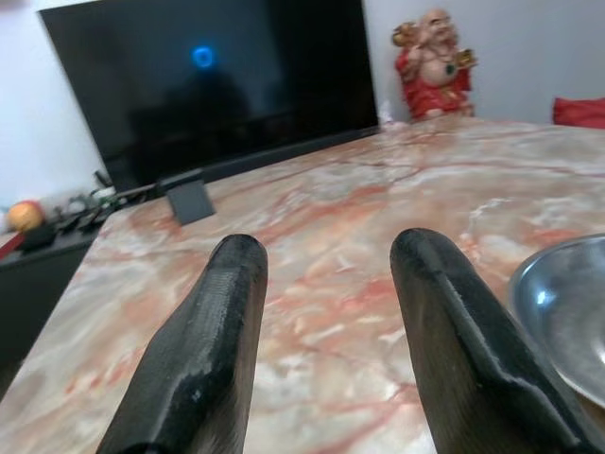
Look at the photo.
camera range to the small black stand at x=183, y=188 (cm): 65.0
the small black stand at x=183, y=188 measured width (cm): 6.1
